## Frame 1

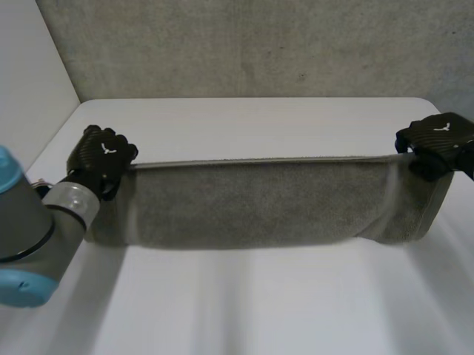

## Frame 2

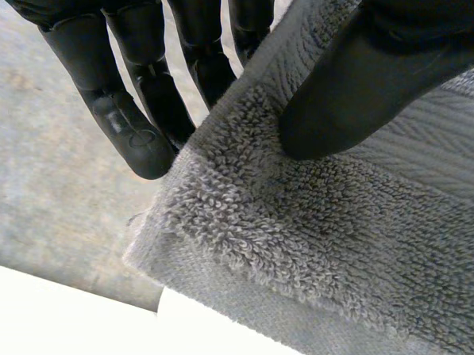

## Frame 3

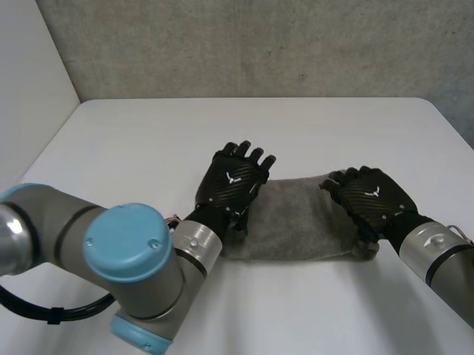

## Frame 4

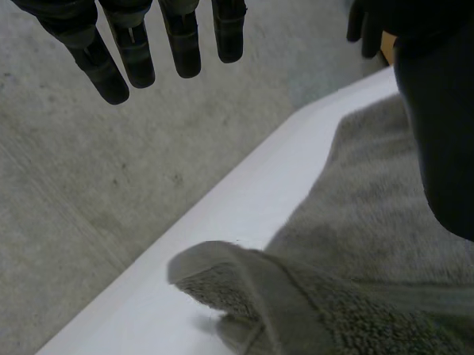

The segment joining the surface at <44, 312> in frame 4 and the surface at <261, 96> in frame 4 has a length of 70.9 cm.
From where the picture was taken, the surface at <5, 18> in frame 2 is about 52.6 cm away.
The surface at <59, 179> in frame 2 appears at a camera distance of 58.6 cm.
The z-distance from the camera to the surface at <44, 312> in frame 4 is 55.3 cm.
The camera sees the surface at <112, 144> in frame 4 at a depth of 65.6 cm.
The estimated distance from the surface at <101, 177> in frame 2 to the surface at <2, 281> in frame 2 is 24.1 cm.
